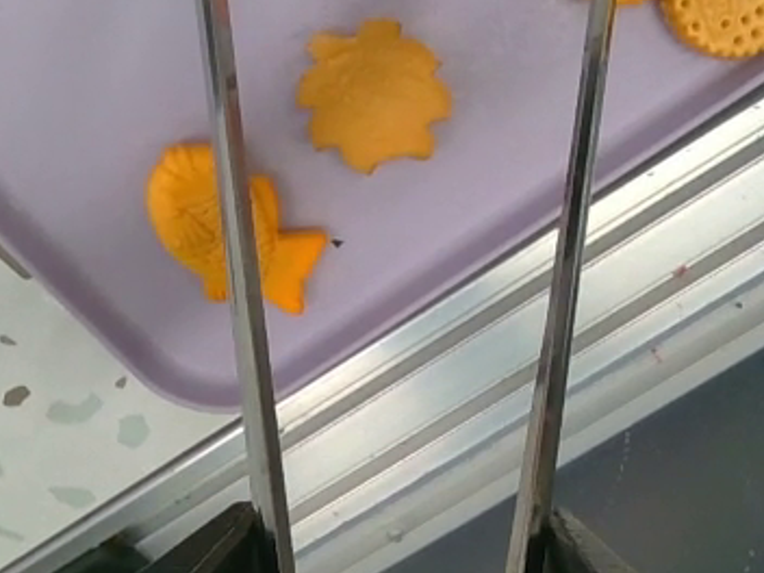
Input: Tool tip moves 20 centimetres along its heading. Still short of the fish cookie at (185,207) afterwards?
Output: nope
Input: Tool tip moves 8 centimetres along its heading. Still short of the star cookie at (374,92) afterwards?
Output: yep
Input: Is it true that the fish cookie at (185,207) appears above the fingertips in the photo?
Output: Yep.
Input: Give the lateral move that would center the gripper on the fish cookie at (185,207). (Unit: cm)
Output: Maybe 6.7 centimetres to the left.
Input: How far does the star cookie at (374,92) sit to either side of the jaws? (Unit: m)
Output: Best guess: 0.012 metres to the left.
